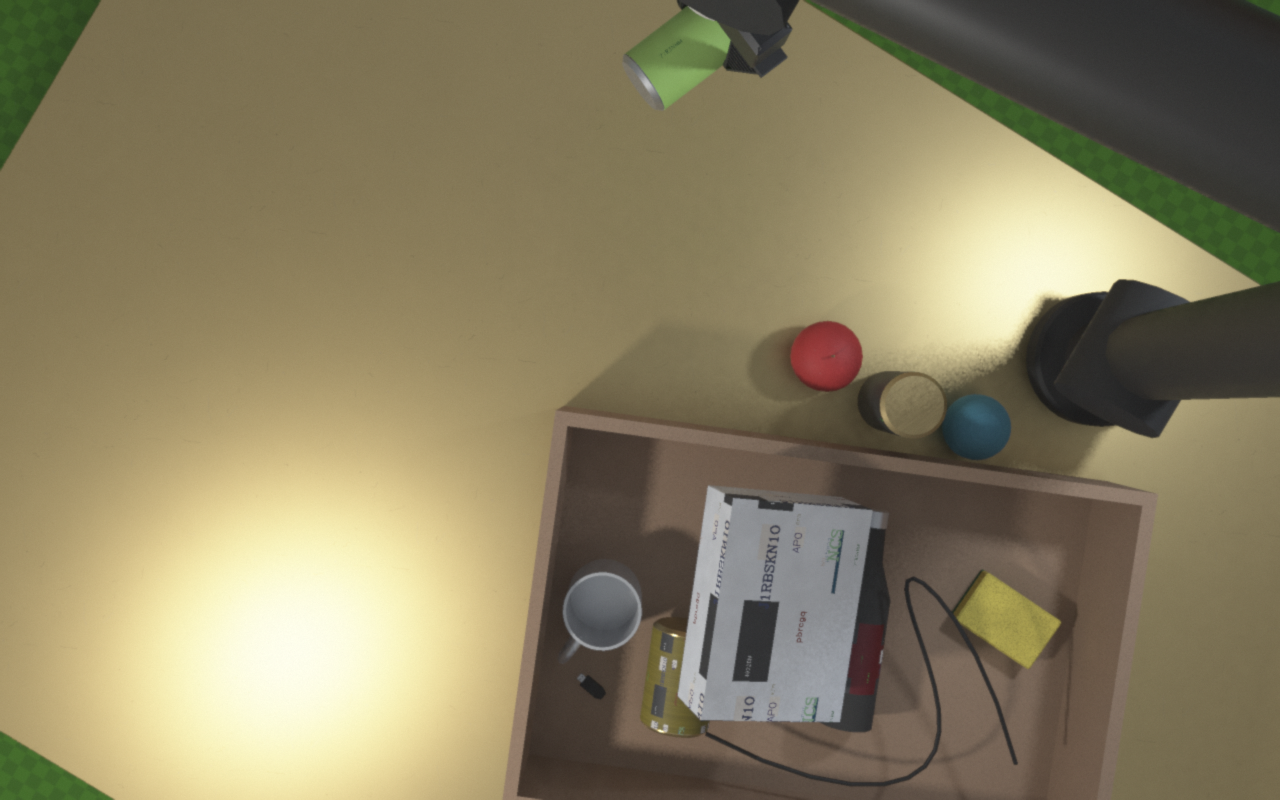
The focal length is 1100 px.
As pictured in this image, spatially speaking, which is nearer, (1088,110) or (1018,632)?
(1088,110)

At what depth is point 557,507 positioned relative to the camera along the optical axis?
1.106m

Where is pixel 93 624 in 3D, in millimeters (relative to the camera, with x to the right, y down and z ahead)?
(-602, 247, 1208)

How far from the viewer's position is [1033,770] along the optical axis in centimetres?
121.0

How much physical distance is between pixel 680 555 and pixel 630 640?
0.357 ft

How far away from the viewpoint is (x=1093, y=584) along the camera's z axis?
1.168m

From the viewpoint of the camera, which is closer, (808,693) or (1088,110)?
(1088,110)

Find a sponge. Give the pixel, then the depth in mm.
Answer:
(1005, 619), 1179 mm

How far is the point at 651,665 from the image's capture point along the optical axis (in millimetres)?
1153

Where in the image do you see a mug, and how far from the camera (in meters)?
(601,607), 1.200 meters

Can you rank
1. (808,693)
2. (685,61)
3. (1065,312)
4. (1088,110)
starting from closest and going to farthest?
(1088,110), (685,61), (808,693), (1065,312)

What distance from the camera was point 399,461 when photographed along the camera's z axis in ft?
3.944

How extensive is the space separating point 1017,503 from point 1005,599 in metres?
0.105

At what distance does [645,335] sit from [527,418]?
0.518 ft

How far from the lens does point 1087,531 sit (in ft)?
3.940

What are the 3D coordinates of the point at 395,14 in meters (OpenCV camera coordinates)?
(-0.264, -0.417, 1.186)

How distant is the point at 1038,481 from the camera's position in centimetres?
108.2

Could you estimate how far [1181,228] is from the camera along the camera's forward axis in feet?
5.995

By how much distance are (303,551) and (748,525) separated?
1.672ft
